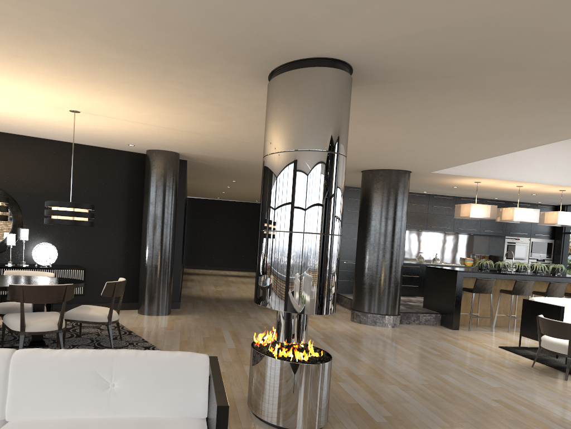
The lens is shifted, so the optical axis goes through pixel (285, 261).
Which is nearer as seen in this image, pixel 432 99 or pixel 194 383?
pixel 194 383

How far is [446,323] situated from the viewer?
9012 millimetres

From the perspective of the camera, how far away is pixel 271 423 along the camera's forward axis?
372 cm

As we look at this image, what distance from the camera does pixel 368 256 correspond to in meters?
8.71

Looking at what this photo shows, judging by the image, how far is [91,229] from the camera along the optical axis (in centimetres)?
818

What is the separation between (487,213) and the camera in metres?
9.12

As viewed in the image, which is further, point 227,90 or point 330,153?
point 227,90

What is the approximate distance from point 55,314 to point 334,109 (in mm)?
3813

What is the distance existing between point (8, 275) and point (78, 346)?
3.99 feet

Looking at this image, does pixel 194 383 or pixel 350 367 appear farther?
pixel 350 367

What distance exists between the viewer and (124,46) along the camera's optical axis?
3553 mm

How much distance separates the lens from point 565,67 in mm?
3396

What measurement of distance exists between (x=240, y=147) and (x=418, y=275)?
6.39m

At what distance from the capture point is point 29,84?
4692 millimetres

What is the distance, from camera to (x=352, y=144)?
6.58m

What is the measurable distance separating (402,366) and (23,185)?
244 inches

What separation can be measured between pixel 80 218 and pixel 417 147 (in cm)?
430

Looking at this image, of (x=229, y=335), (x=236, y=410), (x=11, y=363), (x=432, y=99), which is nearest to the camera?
(x=11, y=363)

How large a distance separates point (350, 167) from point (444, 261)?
215 inches

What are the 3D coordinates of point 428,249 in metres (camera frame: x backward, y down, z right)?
(-12.72, -0.30, 3.70)

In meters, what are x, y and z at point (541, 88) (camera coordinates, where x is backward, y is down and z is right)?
(-3.85, -1.35, 2.00)

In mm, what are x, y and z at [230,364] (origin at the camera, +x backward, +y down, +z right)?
(-5466, 1139, -616)

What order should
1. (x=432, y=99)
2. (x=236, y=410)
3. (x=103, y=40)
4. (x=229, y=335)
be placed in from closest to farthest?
(x=103, y=40), (x=236, y=410), (x=432, y=99), (x=229, y=335)
